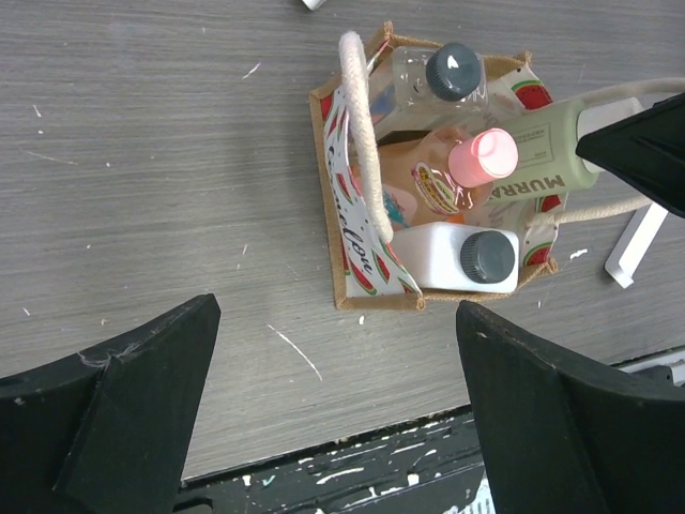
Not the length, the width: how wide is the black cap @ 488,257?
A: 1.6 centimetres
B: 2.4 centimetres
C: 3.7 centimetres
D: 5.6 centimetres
C: 3.7 centimetres
